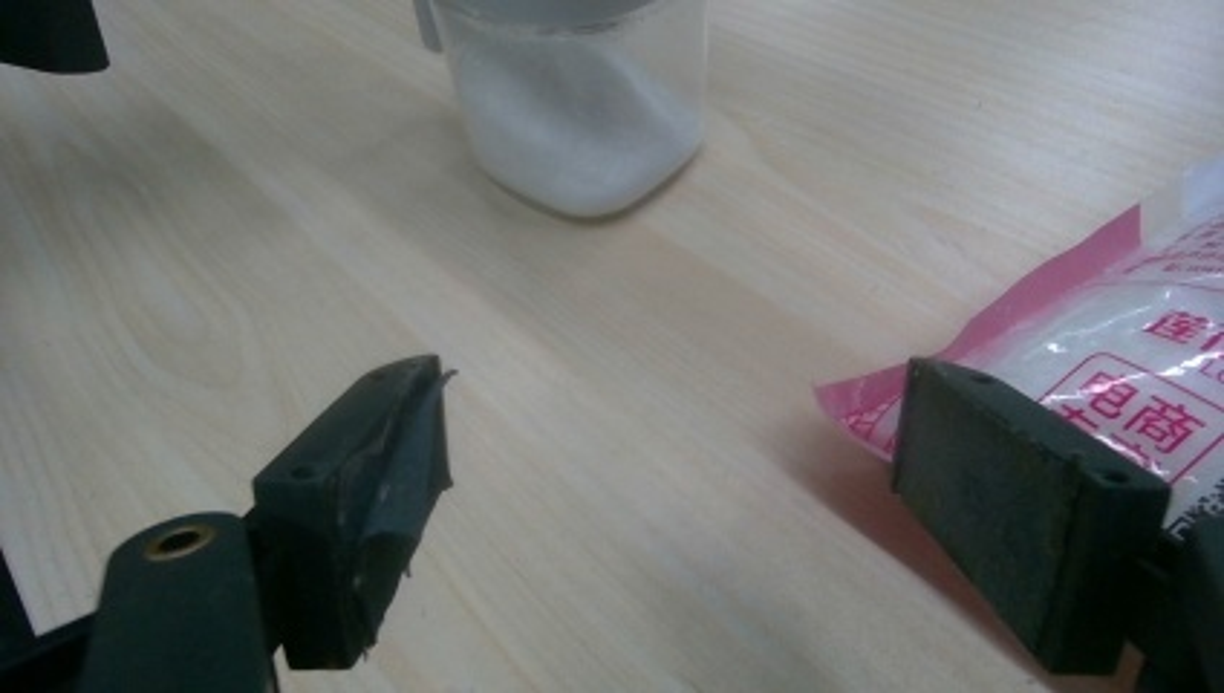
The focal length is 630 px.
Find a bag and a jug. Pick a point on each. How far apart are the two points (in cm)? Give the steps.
Bag: at (1121, 353), depth ≈ 11.9 cm
Jug: at (578, 99), depth ≈ 18.2 cm
Offset in the image plane ≈ 13.0 cm
Depth offset = 18.2 − 11.9 = 6.3 cm
Straight-line distance = √(offset in the image plane² + depth offset²) = √(13.0² + 6.3²) = 14.4 cm
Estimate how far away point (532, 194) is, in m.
0.211
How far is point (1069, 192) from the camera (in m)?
0.209
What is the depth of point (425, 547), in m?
0.150
